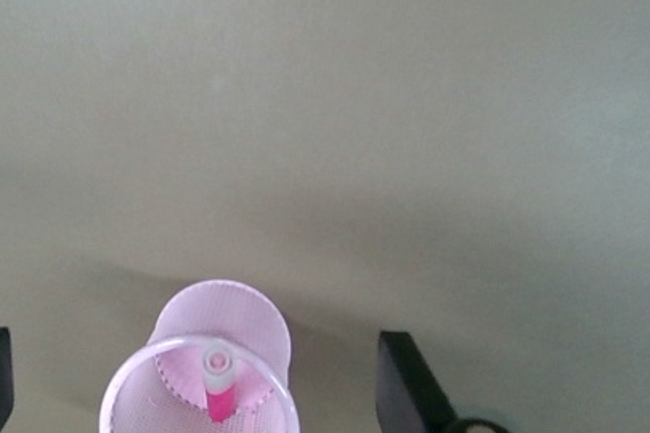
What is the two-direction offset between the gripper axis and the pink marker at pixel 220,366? right 0.4 centimetres / down 5.4 centimetres
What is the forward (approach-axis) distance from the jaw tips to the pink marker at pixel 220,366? approximately 11.4 centimetres
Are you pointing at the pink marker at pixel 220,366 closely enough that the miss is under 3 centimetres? no
